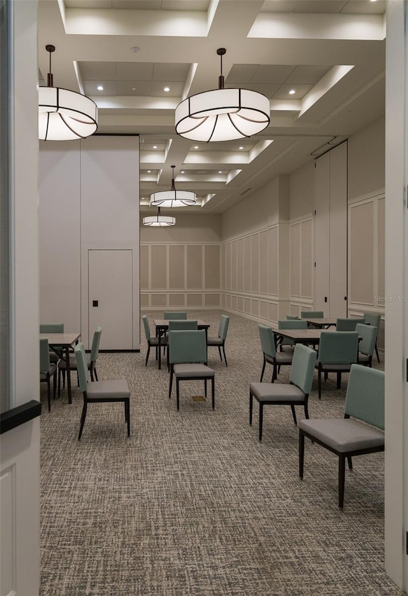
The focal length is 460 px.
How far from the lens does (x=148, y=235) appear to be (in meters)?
22.0

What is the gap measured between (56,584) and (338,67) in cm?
850

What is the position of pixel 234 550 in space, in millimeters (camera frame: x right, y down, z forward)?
(187, 1524, 2768)

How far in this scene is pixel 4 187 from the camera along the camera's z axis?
2.09 m

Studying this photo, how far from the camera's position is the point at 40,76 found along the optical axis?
8453 millimetres

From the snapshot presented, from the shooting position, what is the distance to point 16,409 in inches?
82.3

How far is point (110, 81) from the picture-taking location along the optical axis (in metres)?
8.80

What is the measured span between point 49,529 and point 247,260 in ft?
51.4

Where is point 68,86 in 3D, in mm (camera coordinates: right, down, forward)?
(-2511, -3917, 8484)

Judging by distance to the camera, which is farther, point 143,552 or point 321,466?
point 321,466

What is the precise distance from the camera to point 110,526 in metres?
3.04

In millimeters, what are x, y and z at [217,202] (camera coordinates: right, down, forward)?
(559, -4076, 19578)

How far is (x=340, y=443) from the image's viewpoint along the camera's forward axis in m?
3.15

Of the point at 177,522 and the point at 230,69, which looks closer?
the point at 177,522

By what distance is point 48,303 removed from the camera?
1027cm

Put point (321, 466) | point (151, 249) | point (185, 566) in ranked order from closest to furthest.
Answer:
point (185, 566) → point (321, 466) → point (151, 249)

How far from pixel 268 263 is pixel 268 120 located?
944cm

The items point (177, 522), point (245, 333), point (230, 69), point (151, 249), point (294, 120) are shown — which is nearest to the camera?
point (177, 522)

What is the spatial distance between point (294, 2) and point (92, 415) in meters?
6.14

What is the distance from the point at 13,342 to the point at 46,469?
89.0 inches

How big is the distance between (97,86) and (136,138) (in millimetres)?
1568

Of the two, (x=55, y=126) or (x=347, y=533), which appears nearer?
(x=347, y=533)

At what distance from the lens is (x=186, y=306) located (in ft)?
73.4
